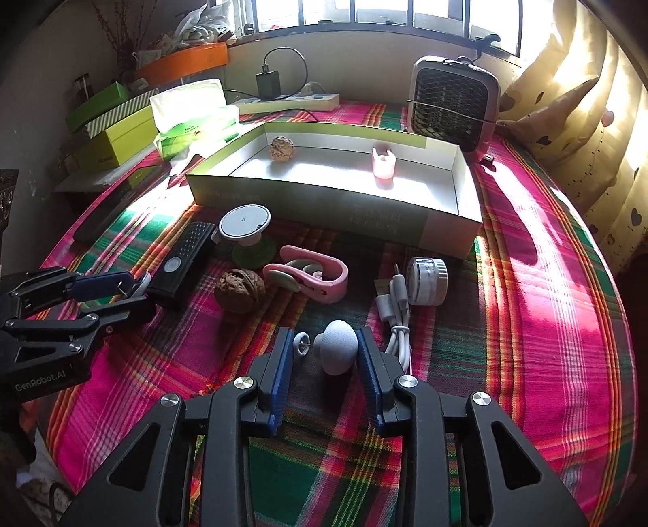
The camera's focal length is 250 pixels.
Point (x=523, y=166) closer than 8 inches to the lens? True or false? false
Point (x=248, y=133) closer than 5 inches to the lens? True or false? false
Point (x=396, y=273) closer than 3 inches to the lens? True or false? false
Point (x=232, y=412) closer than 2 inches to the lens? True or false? false
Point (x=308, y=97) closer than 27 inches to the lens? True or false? true
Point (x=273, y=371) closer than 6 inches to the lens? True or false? true
